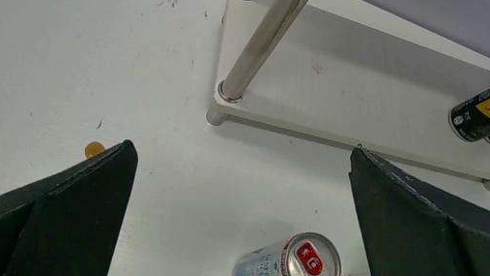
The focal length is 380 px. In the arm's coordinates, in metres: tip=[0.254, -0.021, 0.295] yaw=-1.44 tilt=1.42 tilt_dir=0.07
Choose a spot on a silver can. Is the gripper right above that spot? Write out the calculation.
Silver can: pixel (298, 268)
Where the gripper would land: (144, 258)
Error right in the picture ≈ 0.105 m
Error up in the picture ≈ -0.017 m
Picture right, in the arm's axes = (cos(yaw), sin(yaw)) = (cos(-1.44), sin(-1.44)) = (0.130, -0.991)
Picture up, in the arm's axes = (-sin(yaw), cos(yaw)) = (0.991, 0.130)
Move = error right · picture right + error up · picture up = 0.105 · (0.130, -0.991) + (-0.017) · (0.991, 0.130) = (-0.003, -0.106) m
Goal = tip + move = (0.254, -0.021) + (-0.003, -0.106) = (0.251, -0.127) m
Distance to move = √((-0.003)² + (-0.106)²) = 0.106 m
Lined up (within 0.02 m)? 0.106 ≥ 0.02, so no
